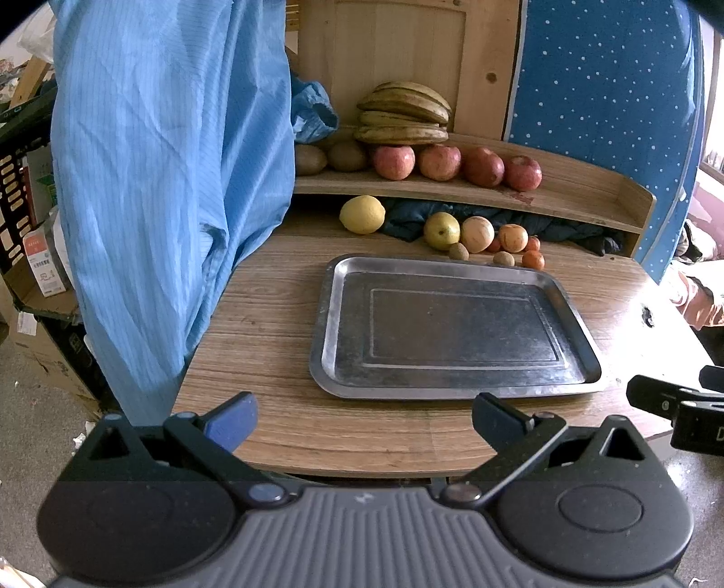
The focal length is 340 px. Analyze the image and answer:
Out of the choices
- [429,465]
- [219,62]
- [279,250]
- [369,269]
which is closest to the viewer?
[429,465]

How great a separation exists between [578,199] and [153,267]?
63.0 cm

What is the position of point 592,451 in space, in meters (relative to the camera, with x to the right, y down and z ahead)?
(0.057, 0.035, 0.065)

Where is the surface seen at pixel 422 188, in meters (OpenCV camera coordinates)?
(0.084, -0.180, 0.463)

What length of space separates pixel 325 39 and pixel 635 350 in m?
0.635

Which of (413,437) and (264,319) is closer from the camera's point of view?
(413,437)

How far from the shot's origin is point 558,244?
0.488 meters

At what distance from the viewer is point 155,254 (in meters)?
0.250

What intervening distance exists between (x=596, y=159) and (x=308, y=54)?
0.557 metres

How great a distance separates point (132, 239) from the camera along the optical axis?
0.792ft

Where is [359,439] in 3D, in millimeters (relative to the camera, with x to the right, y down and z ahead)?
(-4, 94, 234)

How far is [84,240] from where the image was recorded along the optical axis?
0.723 ft

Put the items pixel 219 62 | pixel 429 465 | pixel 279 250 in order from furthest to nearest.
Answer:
pixel 279 250 → pixel 219 62 → pixel 429 465

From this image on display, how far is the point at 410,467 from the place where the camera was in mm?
222

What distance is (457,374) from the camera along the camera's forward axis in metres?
0.282

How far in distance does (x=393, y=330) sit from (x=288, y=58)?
48.9 centimetres

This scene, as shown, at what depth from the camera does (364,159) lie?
0.486 m

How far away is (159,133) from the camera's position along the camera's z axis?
0.222 m

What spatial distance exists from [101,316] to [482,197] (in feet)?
1.644

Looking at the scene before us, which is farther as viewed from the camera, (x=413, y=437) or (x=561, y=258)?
(x=561, y=258)

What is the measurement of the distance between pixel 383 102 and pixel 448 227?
22.2cm

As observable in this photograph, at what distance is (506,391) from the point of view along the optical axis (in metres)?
0.250

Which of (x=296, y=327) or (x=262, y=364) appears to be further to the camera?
(x=296, y=327)
